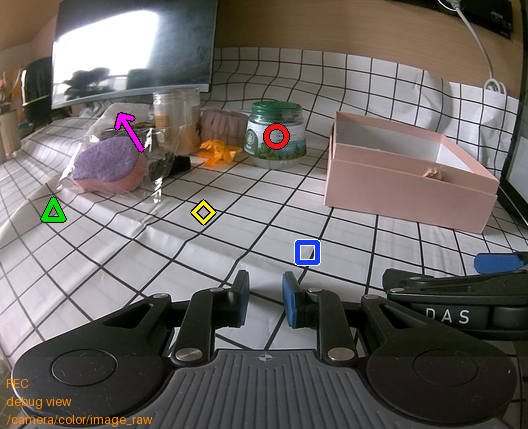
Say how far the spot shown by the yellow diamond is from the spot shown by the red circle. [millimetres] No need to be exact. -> 137 mm
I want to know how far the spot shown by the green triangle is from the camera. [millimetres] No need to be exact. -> 254 mm
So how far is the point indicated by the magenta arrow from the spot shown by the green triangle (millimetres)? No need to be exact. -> 242 mm
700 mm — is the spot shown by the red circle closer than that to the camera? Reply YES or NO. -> YES
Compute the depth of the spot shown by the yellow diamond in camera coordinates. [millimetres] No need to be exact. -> 256 mm
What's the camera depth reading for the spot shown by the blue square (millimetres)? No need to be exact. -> 211 mm
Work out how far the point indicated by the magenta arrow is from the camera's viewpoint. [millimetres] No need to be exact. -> 413 mm
